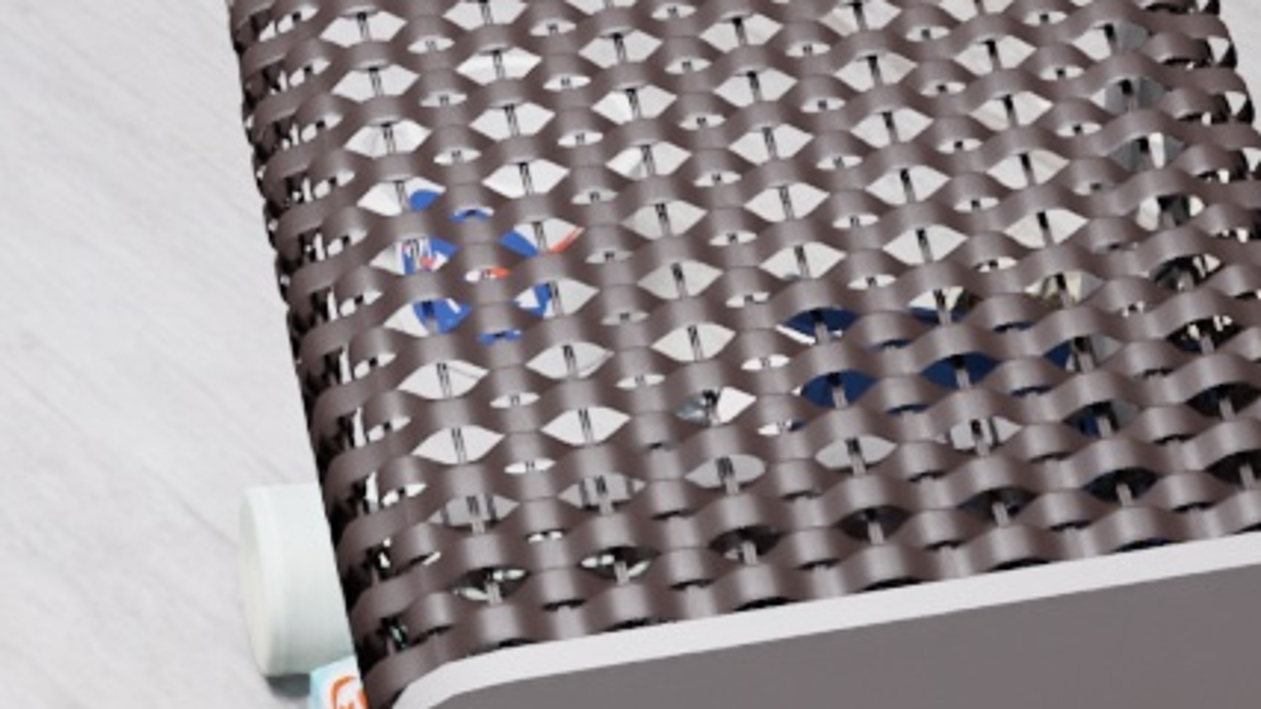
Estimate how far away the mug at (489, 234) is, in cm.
106.2
